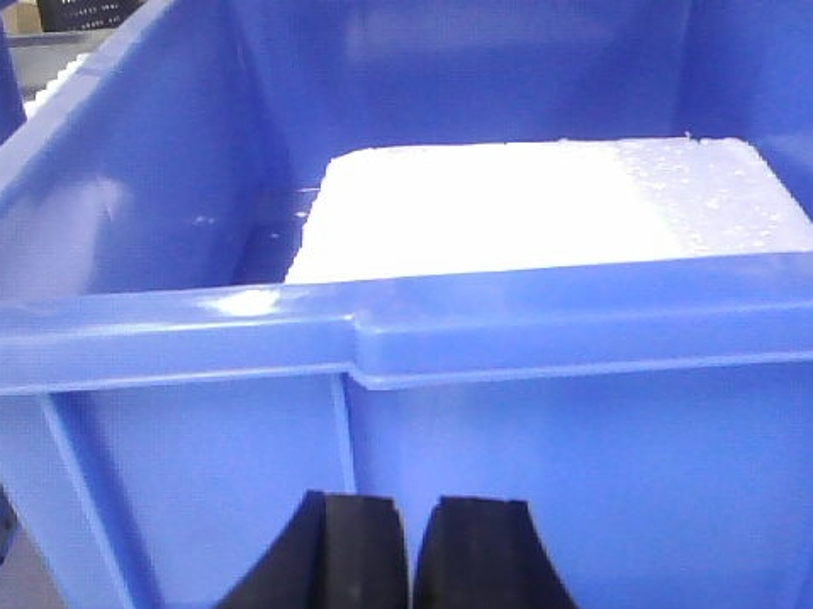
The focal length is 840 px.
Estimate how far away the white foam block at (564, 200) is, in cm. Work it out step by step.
Actual span ≈ 24.5 cm
Endpoints: (307, 218), (784, 186)
Span in the image = √((784 − 307)² + (218 − 186)²) = 478 px
Depth = focal length × actual span ÷ span in the image = 840 × 24.5 ÷ 478 = 43.1 cm
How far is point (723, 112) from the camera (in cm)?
51.9
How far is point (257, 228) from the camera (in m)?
0.577
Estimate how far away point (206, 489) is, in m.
0.226
